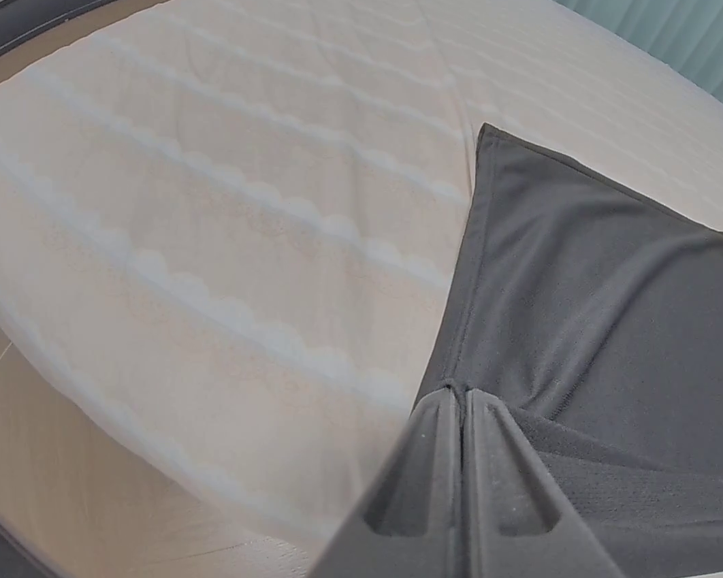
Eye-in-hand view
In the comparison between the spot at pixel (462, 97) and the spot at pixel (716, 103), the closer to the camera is the spot at pixel (462, 97).
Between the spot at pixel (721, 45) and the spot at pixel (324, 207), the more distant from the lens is the spot at pixel (721, 45).
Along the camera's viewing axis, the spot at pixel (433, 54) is 36.8 cm out.
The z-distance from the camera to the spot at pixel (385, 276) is 21.3 cm.
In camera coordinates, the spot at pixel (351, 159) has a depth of 25.5 cm.
